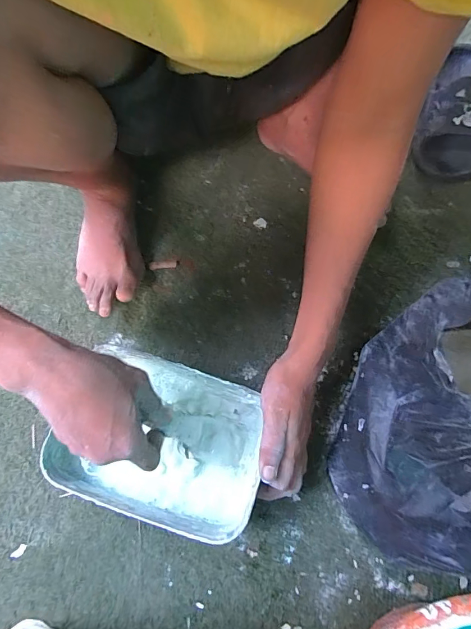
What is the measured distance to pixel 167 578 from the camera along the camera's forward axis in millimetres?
386

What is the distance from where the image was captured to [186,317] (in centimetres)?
48.2

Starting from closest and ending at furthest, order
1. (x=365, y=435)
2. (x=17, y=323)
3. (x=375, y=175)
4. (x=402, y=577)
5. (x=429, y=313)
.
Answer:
(x=17, y=323) < (x=429, y=313) < (x=375, y=175) < (x=365, y=435) < (x=402, y=577)

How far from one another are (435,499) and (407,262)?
29.3cm

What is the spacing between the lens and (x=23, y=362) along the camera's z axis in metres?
0.24

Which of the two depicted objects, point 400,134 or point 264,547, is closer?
point 400,134

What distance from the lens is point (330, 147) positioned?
0.33m

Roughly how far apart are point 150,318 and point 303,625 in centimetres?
36.1

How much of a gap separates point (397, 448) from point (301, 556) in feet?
0.55

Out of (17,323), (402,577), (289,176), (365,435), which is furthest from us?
(289,176)

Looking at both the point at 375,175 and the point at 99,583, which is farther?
the point at 99,583

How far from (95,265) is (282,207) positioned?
258 millimetres

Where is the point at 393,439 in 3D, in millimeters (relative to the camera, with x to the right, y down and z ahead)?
(133, 106, 328)

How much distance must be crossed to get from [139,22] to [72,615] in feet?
1.61

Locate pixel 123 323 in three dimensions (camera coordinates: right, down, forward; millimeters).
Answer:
(-139, 11, 477)

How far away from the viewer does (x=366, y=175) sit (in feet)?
1.05

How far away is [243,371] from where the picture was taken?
46.1cm

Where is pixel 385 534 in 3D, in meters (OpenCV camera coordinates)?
(0.136, 0.200, 0.349)

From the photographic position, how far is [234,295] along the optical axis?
49.3 cm

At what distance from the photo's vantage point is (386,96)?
291 millimetres

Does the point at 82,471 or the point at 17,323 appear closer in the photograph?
the point at 17,323

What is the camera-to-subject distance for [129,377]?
28.5 centimetres

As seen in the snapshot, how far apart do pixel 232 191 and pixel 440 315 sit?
0.35 meters
